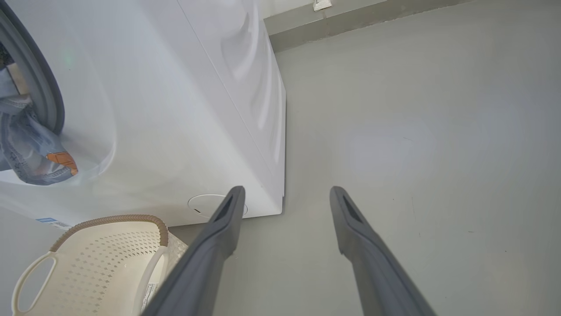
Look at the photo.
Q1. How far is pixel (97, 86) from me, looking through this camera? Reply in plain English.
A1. About 19.9 cm from the camera.

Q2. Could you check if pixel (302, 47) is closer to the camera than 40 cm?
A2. No

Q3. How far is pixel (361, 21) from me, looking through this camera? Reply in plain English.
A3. It's about 76.1 cm away.

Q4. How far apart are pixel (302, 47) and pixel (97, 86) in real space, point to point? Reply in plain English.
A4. My estimate is 77.1 cm.

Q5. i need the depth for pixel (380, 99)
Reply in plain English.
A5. I'd estimate 53.8 cm.

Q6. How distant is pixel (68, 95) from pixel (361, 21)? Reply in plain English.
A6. Roughly 85.7 cm.

